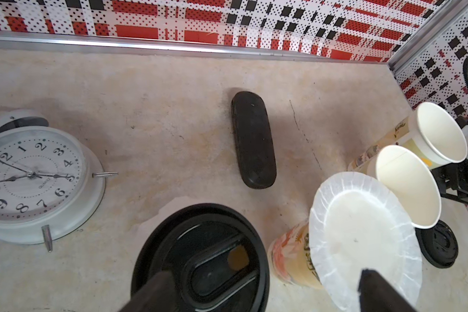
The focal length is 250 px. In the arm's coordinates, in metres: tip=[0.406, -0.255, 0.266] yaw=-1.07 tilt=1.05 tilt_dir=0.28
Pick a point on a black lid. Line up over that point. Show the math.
Black lid: pixel (204, 245)
Spot straight below the gripper: (226, 290)
Gap right in the picture ~ -0.016 m
Gap up in the picture ~ 0.023 m
Picture right, in the arm's axes = (cos(yaw), sin(yaw)) = (cos(-1.07), sin(-1.07)) = (0.480, -0.877)
Picture up, in the arm's axes = (-sin(yaw), cos(yaw)) = (0.877, 0.480)
Move = gap right * picture right + gap up * picture up = -0.016 * (0.480, -0.877) + 0.023 * (0.877, 0.480) = (0.012, 0.025) m
New position = tip + move = (0.406, -0.255) + (0.012, 0.025) = (0.418, -0.230) m
Length of the move = sqrt(0.012**2 + 0.025**2) = 0.028 m
Lined up to begin with (within 0.02 m)? 0.028 >= 0.02, so no
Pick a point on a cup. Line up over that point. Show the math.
Cup: pixel (397, 166)
Spot straight below the gripper: (226, 290)
Gap right in the picture ~ 0.217 m
Gap up in the picture ~ 0.131 m
Picture right, in the arm's axes = (cos(yaw), sin(yaw)) = (cos(-1.07), sin(-1.07)) = (0.480, -0.877)
Picture up, in the arm's axes = (-sin(yaw), cos(yaw)) = (0.877, 0.480)
Move = gap right * picture right + gap up * picture up = 0.217 * (0.480, -0.877) + 0.131 * (0.877, 0.480) = (0.219, -0.127) m
New position = tip + move = (0.406, -0.255) + (0.219, -0.127) = (0.625, -0.382) m
Length of the move = sqrt(0.219**2 + (-0.127)**2) = 0.253 m
Lined up to begin with (within 0.02 m)? 0.253 >= 0.02, so no
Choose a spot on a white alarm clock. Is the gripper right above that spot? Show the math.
White alarm clock: pixel (27, 185)
Spot straight below the gripper: (226, 290)
Gap right in the picture ~ -0.182 m
Gap up in the picture ~ 0.090 m
Picture right, in the arm's axes = (cos(yaw), sin(yaw)) = (cos(-1.07), sin(-1.07)) = (0.480, -0.877)
Picture up, in the arm's axes = (-sin(yaw), cos(yaw)) = (0.877, 0.480)
Move = gap right * picture right + gap up * picture up = -0.182 * (0.480, -0.877) + 0.090 * (0.877, 0.480) = (-0.008, 0.203) m
New position = tip + move = (0.406, -0.255) + (-0.008, 0.203) = (0.398, -0.052) m
Length of the move = sqrt((-0.008)**2 + 0.203**2) = 0.203 m
Lined up (within 0.02 m)? 0.203 >= 0.02, so no
